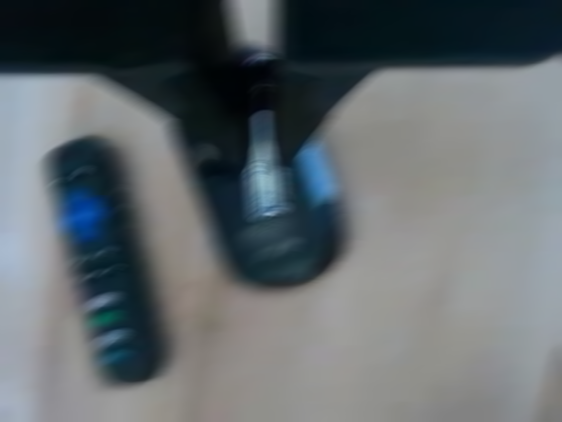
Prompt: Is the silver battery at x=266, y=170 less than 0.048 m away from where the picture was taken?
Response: Nope.

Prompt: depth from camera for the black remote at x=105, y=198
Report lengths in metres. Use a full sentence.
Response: The black remote at x=105, y=198 appears at a camera distance of 0.213 m.

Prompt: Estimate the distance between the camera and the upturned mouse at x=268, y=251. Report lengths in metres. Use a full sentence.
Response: The upturned mouse at x=268, y=251 appears at a camera distance of 0.177 m.

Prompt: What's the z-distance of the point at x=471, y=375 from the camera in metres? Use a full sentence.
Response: The distance from the camera to the point at x=471, y=375 is 0.165 m.

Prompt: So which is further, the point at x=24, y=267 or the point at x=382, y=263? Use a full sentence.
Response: Of the point at x=24, y=267 and the point at x=382, y=263, the one farther from the camera is the point at x=24, y=267.

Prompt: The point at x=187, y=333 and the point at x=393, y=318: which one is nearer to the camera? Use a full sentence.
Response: Between the point at x=187, y=333 and the point at x=393, y=318, the lens is nearest to the point at x=393, y=318.

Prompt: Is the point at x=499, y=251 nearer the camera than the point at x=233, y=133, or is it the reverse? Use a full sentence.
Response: Between the point at x=499, y=251 and the point at x=233, y=133, the lens is nearest to the point at x=233, y=133.

